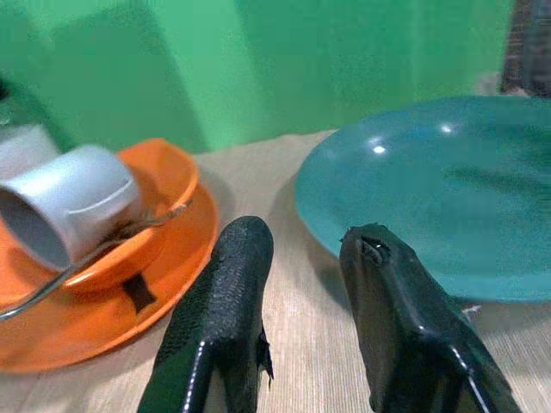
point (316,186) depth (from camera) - 10 inches
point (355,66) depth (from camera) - 13 inches
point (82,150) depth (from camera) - 9 inches
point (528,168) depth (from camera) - 9 inches
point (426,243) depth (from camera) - 8 inches
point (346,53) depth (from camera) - 13 inches
